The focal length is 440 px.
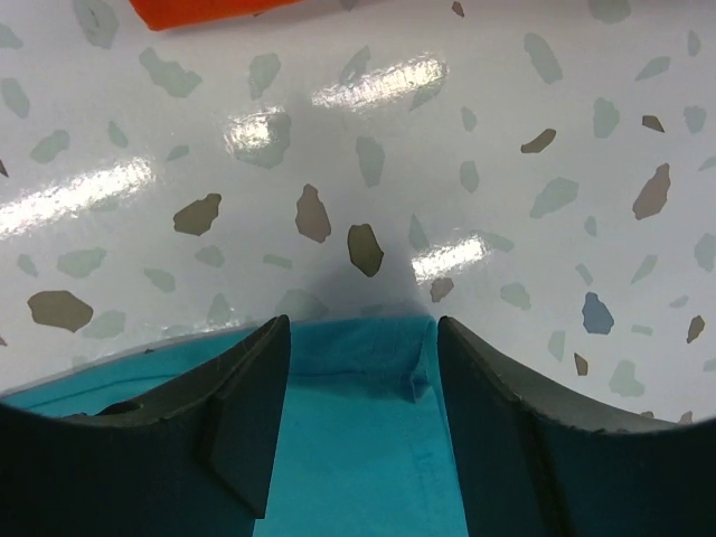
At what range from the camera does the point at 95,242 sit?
5.99 inches

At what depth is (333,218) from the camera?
0.160 meters

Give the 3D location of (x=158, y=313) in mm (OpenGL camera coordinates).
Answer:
(-77, -14, -162)

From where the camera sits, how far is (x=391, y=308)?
0.566 ft

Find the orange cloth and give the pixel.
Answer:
[203,9]

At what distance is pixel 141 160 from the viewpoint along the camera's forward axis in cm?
14.6

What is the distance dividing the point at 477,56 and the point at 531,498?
138 mm

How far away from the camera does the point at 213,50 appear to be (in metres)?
0.140

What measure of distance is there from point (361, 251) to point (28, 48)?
123 millimetres

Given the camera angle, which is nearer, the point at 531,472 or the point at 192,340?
the point at 531,472

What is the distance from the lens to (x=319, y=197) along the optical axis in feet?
0.516

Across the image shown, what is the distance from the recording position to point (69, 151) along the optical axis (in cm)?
14.3

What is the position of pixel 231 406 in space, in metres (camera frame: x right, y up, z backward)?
(-0.027, -0.026, -0.086)

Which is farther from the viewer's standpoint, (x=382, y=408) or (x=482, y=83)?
(x=382, y=408)

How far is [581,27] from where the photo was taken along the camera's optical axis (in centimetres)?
15.1

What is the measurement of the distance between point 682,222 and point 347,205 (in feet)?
0.450

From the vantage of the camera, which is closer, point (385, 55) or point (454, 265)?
point (385, 55)

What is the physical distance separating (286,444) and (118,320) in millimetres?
83
